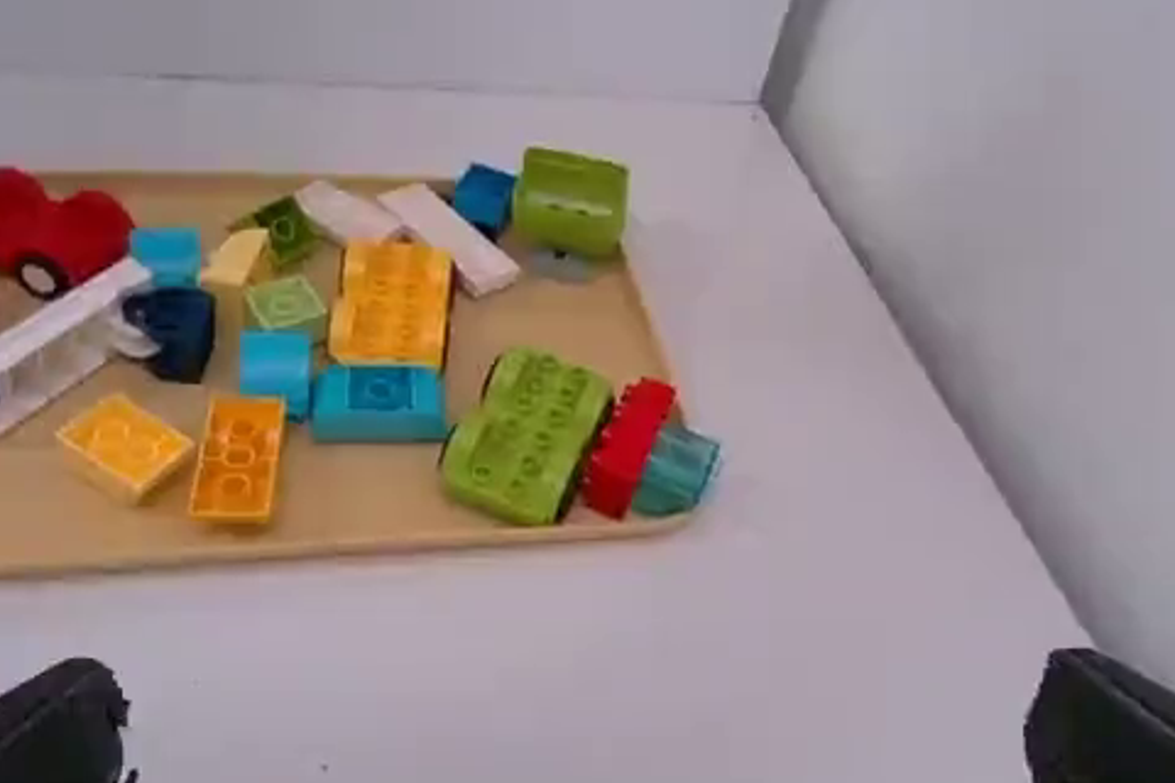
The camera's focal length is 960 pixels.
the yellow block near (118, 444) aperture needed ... 3.5 cm.
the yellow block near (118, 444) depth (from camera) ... 40.2 cm.
